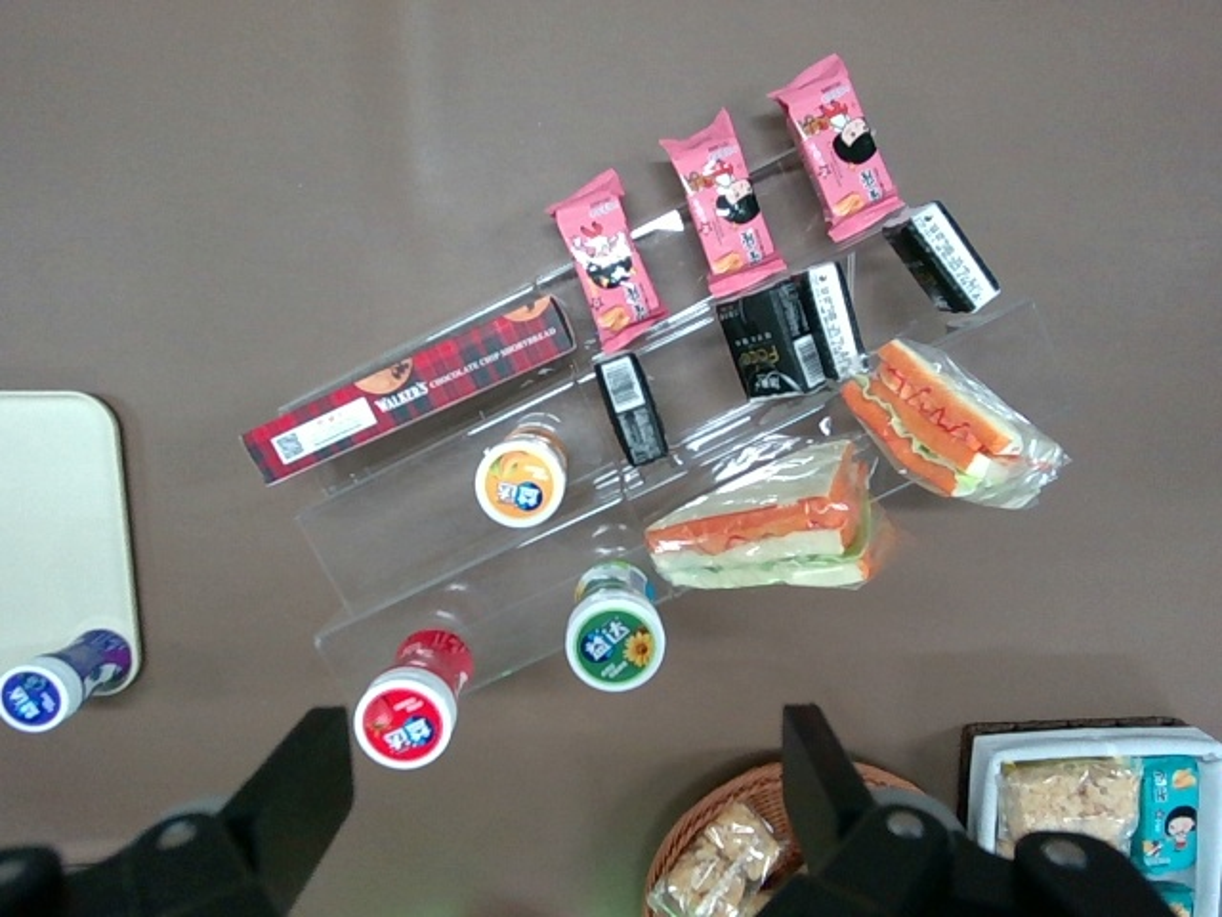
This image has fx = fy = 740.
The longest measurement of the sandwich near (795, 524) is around 13cm.
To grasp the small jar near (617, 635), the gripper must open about 5cm.
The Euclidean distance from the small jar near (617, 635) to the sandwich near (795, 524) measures 11cm.
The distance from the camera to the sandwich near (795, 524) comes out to 39cm.
